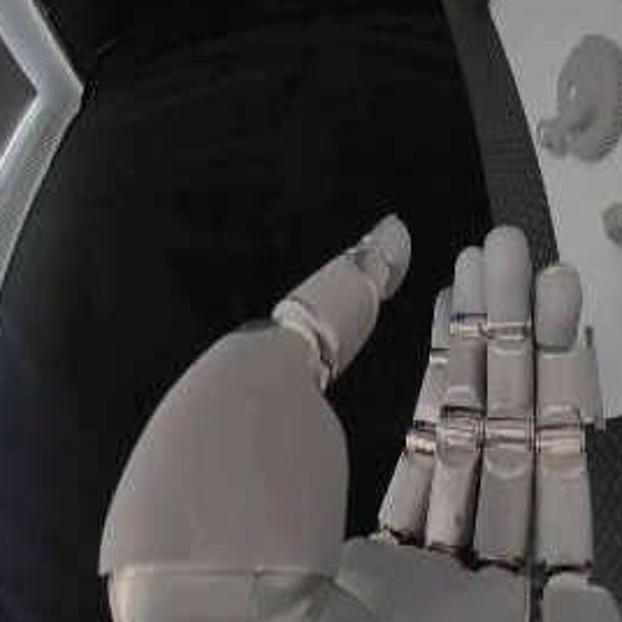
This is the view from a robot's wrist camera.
Pixel 170,52 sits 50.4 in from the camera.
The camera sees pixel 562,158 at a depth of 6.8 in.
The camera is separated from pixel 184,52 by 48.7 in.
Pixel 562,210 is at a depth of 7.1 in.
Out of pixel 595,117 and pixel 272,68, the one further from the camera is pixel 272,68.
The distance between the lens and pixel 223,75 is 41.8 in.
Going straight from pixel 562,210 to pixel 272,68 covers 41.9 in.
